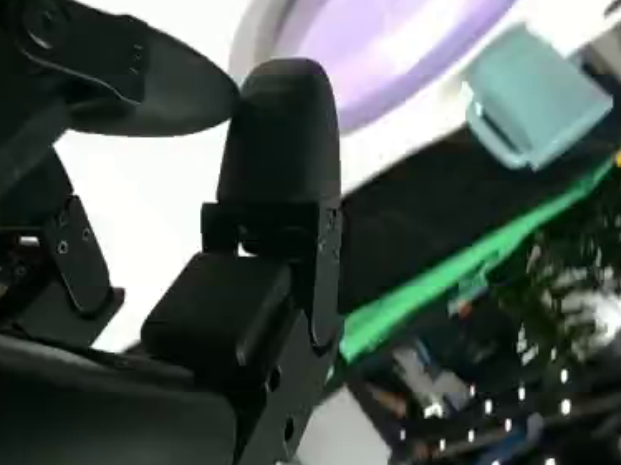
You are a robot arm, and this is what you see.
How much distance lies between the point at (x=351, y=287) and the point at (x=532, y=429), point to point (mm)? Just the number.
4217
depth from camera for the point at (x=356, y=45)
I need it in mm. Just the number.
367
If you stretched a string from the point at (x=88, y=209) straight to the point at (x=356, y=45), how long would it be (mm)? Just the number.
172
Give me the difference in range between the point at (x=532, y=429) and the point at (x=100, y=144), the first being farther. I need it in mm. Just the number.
4377
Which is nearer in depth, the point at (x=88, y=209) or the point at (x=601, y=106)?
point at (x=88, y=209)
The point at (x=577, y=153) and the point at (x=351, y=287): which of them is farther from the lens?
point at (x=577, y=153)
